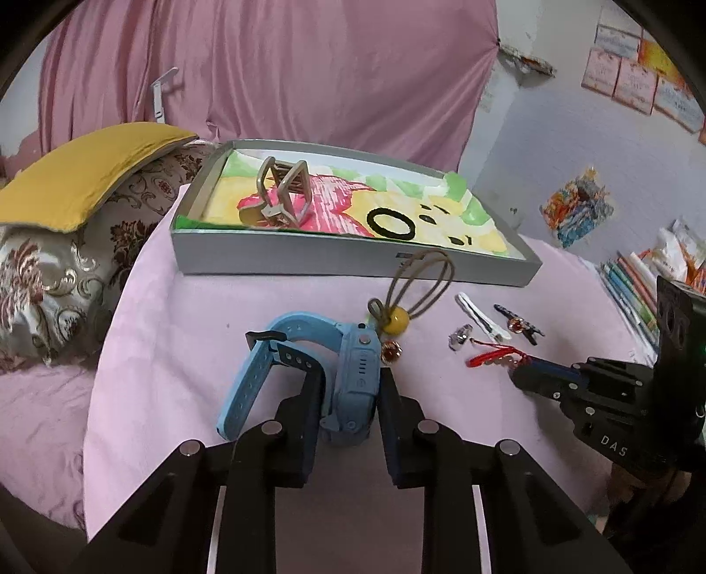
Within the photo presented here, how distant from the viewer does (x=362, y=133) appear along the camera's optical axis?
43.38 inches

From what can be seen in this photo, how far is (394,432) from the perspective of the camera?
80 mm

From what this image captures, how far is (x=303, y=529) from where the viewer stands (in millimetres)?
87

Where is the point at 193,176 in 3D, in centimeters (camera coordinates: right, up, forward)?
(-44.0, 37.2, 61.5)

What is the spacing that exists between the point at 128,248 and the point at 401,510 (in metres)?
0.54

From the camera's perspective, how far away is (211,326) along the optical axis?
0.14m

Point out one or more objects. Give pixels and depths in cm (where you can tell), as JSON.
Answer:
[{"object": "blue watch", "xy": [353, 371], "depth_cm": 10.6}, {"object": "small red-stoned ring", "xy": [390, 353]}, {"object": "yellow bead", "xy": [395, 320], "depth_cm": 15.6}, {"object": "yellow pillow", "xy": [88, 168]}, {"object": "pink cloth", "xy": [185, 309], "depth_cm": 14.6}]

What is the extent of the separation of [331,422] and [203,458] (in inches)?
2.13

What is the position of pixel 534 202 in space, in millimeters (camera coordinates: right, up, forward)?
(894, 510, 1010)

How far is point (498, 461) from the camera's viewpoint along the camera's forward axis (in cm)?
6.2

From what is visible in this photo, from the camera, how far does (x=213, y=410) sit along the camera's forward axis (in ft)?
0.37

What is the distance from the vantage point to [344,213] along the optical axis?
0.851 ft

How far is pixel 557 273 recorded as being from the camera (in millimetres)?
344

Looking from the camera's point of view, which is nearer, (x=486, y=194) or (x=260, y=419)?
(x=260, y=419)

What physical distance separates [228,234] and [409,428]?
13.9cm

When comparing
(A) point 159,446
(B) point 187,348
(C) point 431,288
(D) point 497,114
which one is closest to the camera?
(A) point 159,446

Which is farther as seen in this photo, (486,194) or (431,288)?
(486,194)

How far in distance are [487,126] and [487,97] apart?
178mm
